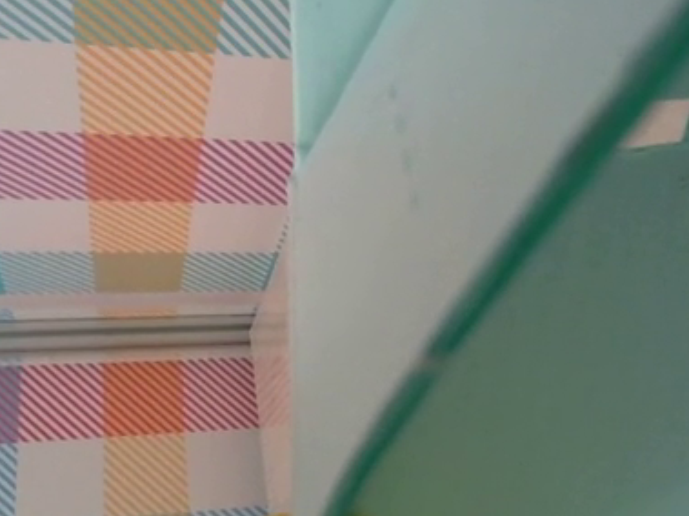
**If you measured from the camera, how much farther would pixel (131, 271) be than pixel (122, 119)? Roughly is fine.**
184 mm

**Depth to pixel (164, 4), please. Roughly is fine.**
421 mm

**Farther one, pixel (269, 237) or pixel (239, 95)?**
pixel (269, 237)

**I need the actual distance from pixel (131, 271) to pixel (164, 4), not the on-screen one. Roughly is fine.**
324 mm

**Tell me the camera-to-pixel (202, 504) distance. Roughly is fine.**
756 mm

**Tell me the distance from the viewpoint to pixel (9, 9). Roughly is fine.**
408 mm

